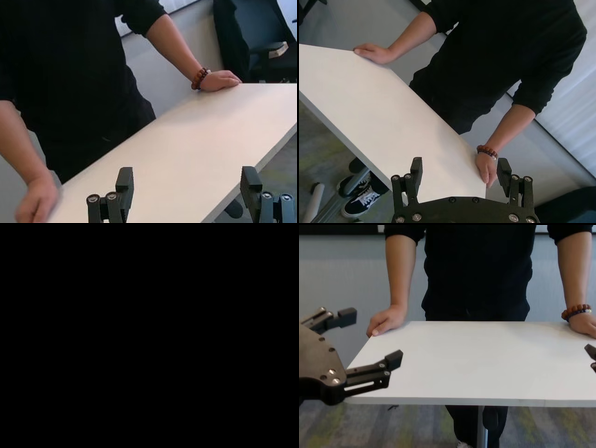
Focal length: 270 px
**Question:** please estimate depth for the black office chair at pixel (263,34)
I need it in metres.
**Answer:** 1.88

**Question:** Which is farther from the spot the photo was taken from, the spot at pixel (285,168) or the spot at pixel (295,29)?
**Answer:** spot at pixel (295,29)

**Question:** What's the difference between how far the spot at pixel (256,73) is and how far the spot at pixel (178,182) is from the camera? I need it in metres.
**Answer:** 1.35

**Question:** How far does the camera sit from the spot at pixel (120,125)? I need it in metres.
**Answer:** 0.86

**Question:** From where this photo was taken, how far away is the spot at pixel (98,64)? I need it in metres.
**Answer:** 0.74

